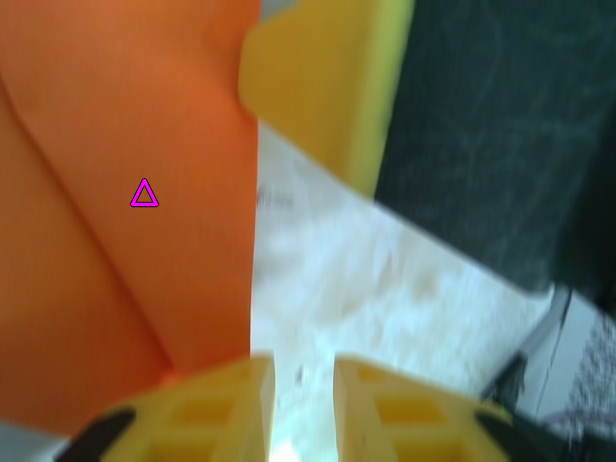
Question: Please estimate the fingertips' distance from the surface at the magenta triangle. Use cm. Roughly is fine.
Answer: 6 centimetres

